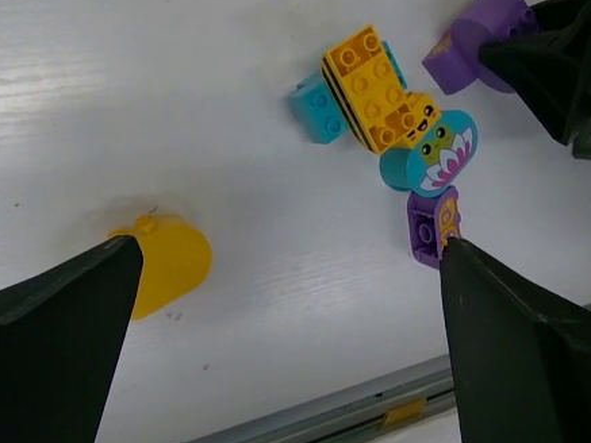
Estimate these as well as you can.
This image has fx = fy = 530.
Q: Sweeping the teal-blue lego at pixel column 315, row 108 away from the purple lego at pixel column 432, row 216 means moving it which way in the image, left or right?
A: Left.
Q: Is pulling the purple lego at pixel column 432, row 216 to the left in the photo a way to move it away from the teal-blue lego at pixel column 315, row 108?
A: No.
